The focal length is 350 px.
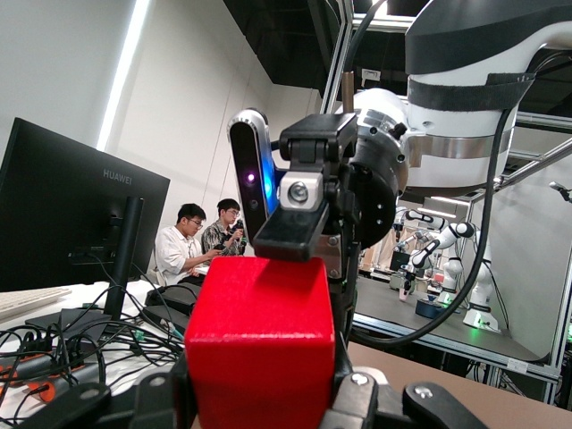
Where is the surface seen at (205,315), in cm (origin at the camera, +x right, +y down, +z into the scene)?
(-2.8, 3.2, 11.4)

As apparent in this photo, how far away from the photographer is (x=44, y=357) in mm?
576

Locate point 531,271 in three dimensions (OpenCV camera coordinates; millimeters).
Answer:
(1565, 341, 2215)

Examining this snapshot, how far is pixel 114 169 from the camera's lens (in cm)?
86.6

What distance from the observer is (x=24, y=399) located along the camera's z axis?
1.627 ft

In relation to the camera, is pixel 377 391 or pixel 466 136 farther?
pixel 466 136

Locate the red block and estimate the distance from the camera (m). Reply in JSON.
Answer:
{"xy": [259, 349], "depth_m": 0.106}

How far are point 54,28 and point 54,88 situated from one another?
0.37m

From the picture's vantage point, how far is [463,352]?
1.71 metres

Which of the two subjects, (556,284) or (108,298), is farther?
(556,284)

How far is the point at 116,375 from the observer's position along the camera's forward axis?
64.0 cm

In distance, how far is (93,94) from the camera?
8.230 feet

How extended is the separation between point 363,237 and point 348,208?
75mm

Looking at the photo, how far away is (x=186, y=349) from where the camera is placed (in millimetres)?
109

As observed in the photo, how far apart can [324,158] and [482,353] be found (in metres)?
1.94

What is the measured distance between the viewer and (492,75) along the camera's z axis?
24.8cm

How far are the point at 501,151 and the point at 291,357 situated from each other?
25.8 cm

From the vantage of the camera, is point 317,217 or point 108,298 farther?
point 108,298
